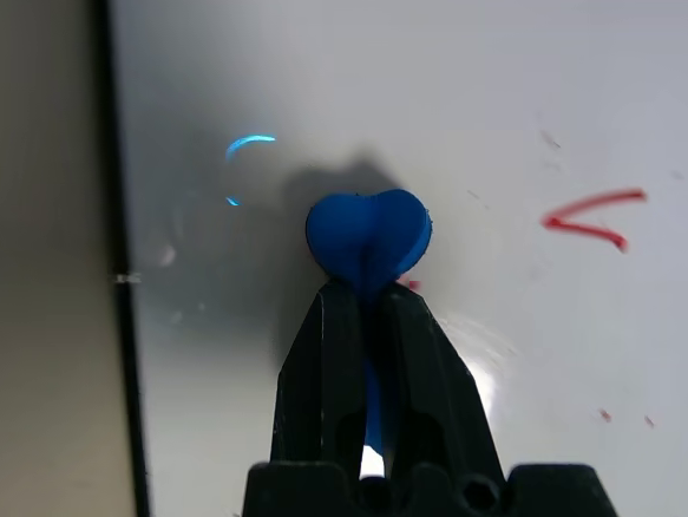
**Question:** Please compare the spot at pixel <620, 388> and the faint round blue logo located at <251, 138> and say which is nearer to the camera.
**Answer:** the faint round blue logo located at <251, 138>

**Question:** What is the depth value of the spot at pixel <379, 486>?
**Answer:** 7 centimetres

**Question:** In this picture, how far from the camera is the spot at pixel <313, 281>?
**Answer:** 13 centimetres

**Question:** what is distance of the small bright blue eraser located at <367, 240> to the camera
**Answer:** 12 centimetres

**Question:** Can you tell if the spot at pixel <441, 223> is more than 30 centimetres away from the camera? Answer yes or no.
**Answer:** no

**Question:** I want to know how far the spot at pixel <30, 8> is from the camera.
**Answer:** 10 centimetres

